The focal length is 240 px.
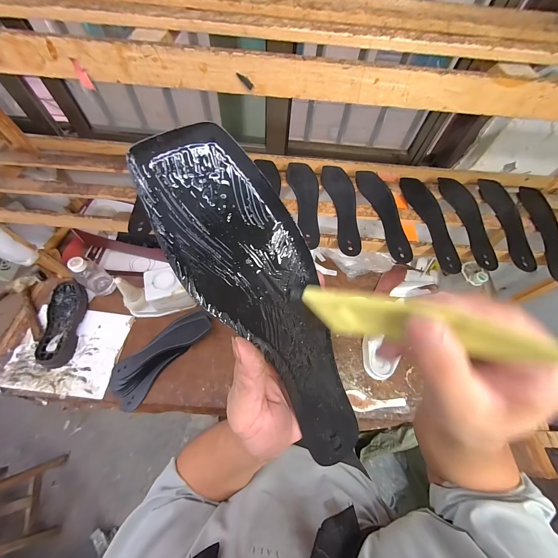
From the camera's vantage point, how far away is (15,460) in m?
1.12

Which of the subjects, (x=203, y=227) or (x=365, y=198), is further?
(x=365, y=198)

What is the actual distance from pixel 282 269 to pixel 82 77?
0.36 m

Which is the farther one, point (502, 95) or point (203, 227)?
point (502, 95)

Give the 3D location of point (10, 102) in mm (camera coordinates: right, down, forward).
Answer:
(-822, -538, 735)

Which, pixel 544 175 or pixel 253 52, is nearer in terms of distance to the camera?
pixel 253 52

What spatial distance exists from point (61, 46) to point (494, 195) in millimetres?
857

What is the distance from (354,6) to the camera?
0.34m

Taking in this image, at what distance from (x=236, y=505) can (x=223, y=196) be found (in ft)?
1.06

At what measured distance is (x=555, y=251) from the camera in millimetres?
527

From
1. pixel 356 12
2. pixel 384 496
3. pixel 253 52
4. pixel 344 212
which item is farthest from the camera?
pixel 384 496

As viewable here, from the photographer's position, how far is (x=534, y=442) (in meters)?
0.63

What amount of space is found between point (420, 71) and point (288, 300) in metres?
0.31

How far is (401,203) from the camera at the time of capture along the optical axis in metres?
0.58

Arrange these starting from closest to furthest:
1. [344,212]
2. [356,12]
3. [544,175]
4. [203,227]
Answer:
[203,227] < [356,12] < [344,212] < [544,175]

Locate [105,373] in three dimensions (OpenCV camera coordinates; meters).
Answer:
(-0.492, 0.270, 0.683)

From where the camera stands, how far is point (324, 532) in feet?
0.75

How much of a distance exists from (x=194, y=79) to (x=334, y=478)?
546 millimetres

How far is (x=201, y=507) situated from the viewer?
27.0 cm

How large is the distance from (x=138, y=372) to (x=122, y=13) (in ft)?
2.36

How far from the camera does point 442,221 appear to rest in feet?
1.82

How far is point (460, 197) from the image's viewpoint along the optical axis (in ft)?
1.97

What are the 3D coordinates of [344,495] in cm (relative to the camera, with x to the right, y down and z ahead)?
(8.4, 27.8, 30.9)
